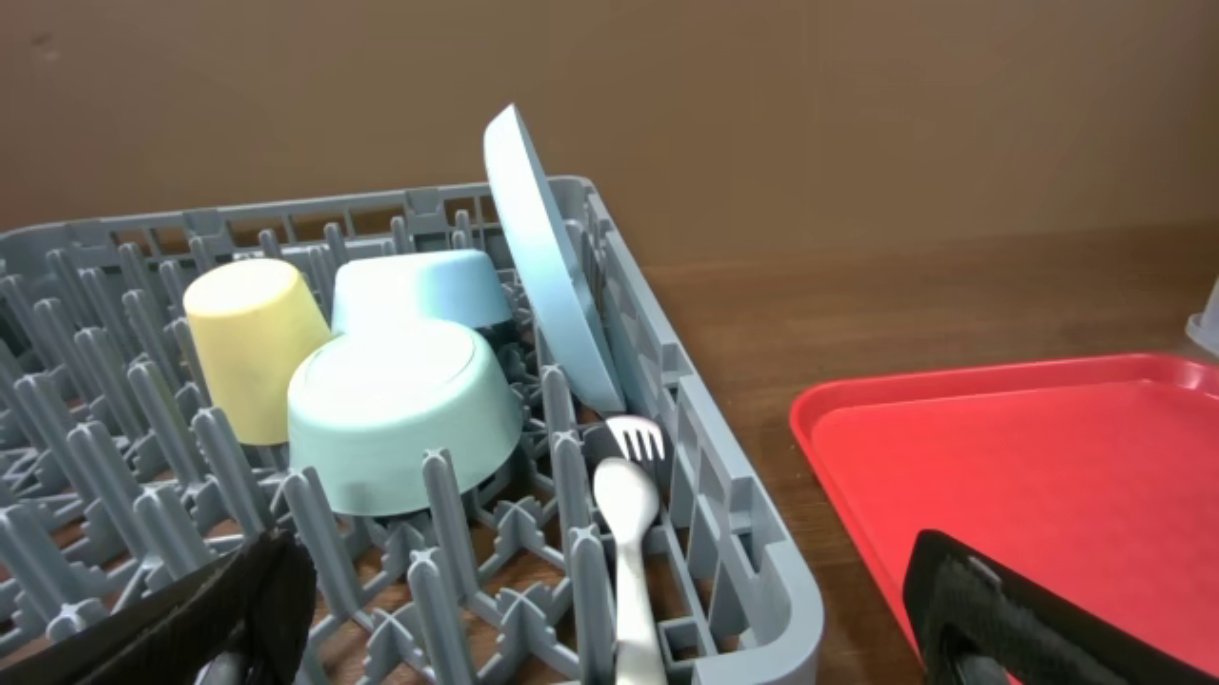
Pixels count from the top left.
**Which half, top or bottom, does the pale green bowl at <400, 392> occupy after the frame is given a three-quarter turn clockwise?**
bottom

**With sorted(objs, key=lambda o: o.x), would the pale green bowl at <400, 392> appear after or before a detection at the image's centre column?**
before

